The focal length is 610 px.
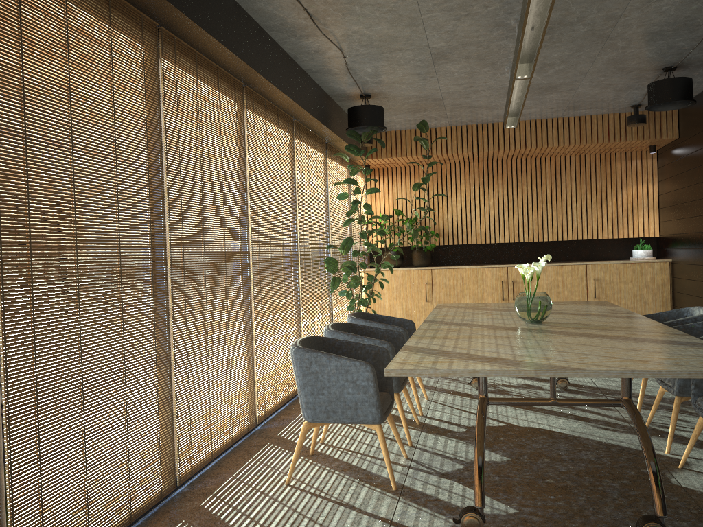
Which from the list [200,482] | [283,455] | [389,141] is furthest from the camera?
[389,141]

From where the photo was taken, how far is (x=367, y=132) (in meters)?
7.51

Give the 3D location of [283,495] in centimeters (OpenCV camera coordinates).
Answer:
(-43, 149, 390)

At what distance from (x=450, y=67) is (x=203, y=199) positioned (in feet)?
11.0

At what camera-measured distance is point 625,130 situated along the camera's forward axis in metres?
9.11

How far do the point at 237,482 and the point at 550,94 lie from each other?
6.17 m

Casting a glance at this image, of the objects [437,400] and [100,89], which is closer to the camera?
[100,89]

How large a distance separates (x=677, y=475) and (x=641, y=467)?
0.23m

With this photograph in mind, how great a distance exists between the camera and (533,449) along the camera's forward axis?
461 centimetres

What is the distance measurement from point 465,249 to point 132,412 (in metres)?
8.14

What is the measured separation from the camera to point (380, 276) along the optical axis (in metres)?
10.4

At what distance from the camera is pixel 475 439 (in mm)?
3451

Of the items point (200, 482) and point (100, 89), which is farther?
point (200, 482)

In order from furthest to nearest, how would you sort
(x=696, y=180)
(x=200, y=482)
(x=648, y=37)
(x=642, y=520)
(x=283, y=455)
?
(x=696, y=180) > (x=648, y=37) > (x=283, y=455) > (x=200, y=482) > (x=642, y=520)

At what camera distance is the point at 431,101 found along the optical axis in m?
7.98

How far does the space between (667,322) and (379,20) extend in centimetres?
355

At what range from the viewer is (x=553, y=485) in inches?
154

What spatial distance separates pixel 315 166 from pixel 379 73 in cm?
154

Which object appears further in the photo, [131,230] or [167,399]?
[167,399]

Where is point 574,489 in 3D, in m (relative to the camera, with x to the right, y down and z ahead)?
(1.41, 1.42, 3.83)

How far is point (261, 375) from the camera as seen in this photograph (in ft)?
18.3

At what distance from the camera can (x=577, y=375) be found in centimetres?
296

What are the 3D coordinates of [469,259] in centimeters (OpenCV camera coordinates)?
(212, -7, 1087)
